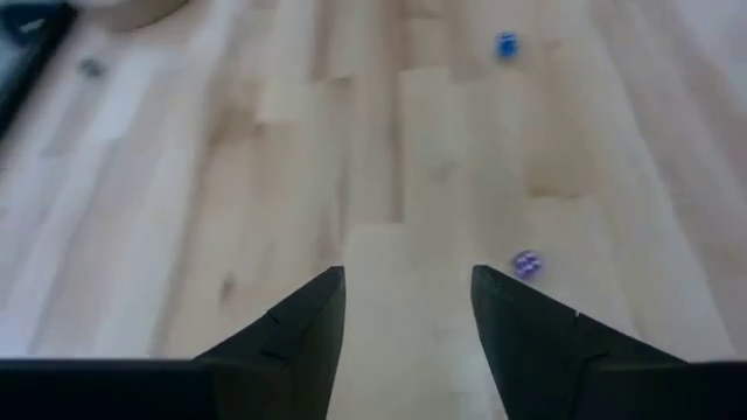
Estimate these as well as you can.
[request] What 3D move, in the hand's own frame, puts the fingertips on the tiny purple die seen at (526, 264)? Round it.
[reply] 0.08 m to the right, 0.06 m down, 0.12 m forward.
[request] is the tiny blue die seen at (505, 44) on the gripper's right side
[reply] Yes.
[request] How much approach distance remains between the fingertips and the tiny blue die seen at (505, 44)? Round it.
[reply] 0.26 m.
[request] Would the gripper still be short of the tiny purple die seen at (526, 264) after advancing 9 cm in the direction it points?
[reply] Yes.
